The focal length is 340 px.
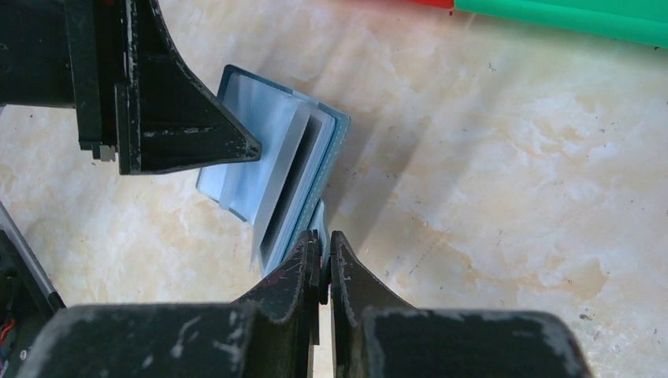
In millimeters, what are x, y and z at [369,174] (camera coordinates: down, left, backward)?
(-11, -23, -224)

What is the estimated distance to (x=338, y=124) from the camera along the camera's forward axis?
0.19 meters

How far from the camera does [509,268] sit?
0.18 metres

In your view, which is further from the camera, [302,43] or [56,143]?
[56,143]

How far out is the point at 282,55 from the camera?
0.27 m

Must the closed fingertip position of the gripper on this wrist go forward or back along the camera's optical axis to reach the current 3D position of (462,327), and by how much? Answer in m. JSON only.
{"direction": "back", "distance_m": 0.117}

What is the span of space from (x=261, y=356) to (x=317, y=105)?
0.615ft

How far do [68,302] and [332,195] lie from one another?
12.38 inches

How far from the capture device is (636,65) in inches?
6.72

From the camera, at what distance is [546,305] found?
171 millimetres

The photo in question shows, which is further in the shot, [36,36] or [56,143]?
[56,143]

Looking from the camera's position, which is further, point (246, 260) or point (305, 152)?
point (246, 260)

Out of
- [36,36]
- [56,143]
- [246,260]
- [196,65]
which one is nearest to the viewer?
[36,36]

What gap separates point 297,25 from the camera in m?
0.27

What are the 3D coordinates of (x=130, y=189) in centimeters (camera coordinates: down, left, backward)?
(-0.2, 20.0, -33.1)

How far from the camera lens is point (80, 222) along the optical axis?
0.36 metres

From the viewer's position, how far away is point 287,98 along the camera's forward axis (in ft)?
0.73

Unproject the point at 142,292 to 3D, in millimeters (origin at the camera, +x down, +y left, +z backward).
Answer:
(90, 170, -300)

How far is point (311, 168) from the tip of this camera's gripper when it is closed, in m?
0.06

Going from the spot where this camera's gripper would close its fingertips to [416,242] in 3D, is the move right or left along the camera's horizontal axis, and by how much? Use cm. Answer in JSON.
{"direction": "right", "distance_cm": 5.3}

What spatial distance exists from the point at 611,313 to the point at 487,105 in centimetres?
12.3

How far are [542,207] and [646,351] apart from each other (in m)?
0.07

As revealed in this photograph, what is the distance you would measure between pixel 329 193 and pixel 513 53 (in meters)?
0.14

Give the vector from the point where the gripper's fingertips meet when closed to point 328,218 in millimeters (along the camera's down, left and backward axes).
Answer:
(-2, 0, -83)

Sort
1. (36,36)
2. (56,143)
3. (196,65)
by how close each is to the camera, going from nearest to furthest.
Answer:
(36,36), (196,65), (56,143)

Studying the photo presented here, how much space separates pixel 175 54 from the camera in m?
0.17

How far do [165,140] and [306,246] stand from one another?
0.387ft
